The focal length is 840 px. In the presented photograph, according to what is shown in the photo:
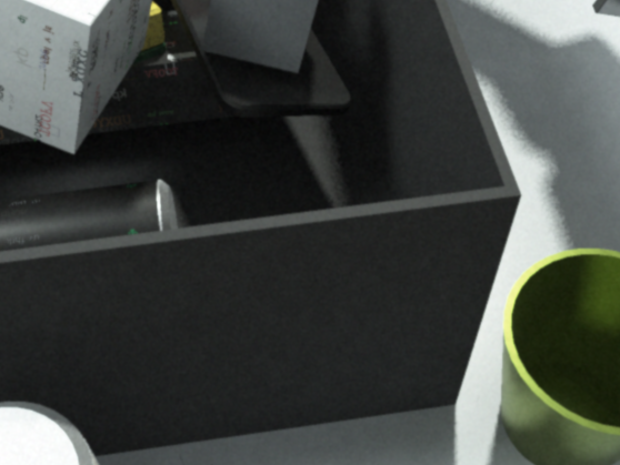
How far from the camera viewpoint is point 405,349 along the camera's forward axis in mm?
362

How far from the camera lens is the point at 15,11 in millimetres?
334

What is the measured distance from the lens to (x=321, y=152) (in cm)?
51.0

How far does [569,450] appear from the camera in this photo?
14.18 inches

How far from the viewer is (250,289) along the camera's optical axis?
0.304 metres

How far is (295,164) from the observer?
0.505m

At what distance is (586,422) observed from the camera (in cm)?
32.8

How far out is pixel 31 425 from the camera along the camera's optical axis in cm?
28.7

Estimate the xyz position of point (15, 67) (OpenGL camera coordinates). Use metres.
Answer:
(-0.127, 0.071, -0.357)

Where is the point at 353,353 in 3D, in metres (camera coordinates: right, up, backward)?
(0.018, -0.051, -0.358)

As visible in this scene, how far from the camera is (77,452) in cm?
28.2

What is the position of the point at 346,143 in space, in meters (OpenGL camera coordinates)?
(0.022, 0.054, -0.514)
